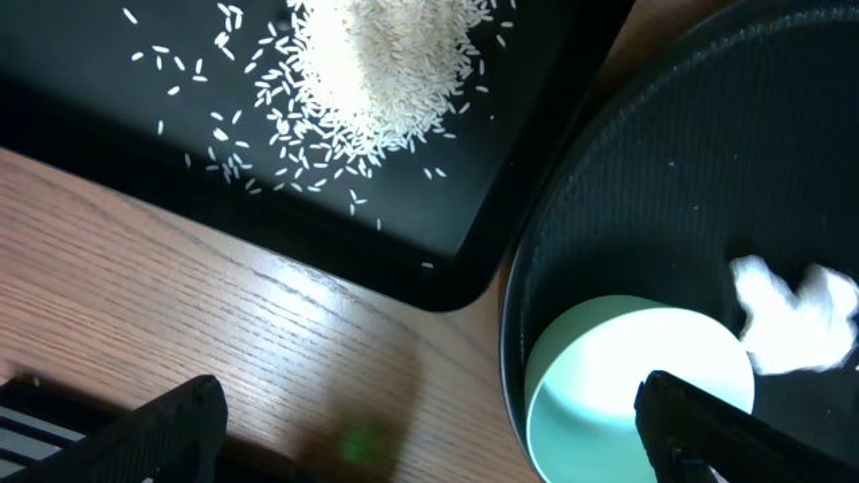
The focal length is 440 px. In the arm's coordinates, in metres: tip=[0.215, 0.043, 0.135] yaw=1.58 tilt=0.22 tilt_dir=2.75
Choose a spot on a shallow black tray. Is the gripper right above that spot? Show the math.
Shallow black tray: at (708, 172)
Spot straight below the gripper: (407, 235)
Error right in the picture ≈ 0.165 m
Error up in the picture ≈ 0.035 m
Picture right, in the arm's axes = (cos(yaw), sin(yaw)) = (cos(1.58), sin(1.58)) = (-0.009, 1.000)
Picture up, in the arm's axes = (-sin(yaw), cos(yaw)) = (-1.000, -0.009)
Move = error right × picture right + error up × picture up = 0.165 × (-0.009, 1.000) + 0.035 × (-1.000, -0.009) = (-0.036, 0.165) m
Goal = tip + move = (0.215, 0.043) + (-0.036, 0.165) = (0.179, 0.208) m
Length of the move = √((-0.036)² + 0.165²) = 0.169 m
Lined up (within 0.02 m)? 0.169 ≥ 0.02, so no
